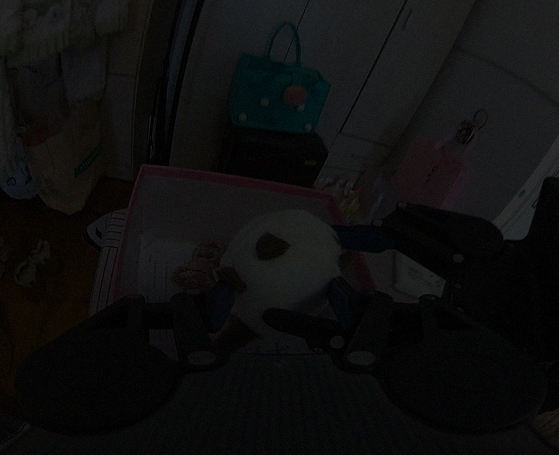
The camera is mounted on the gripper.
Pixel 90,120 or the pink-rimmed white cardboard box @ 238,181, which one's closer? pink-rimmed white cardboard box @ 238,181
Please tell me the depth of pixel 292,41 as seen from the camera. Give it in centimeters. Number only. 76.9
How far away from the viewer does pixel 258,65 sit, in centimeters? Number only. 70.1
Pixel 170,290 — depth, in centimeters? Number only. 26.4
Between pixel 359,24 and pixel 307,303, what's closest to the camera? pixel 307,303
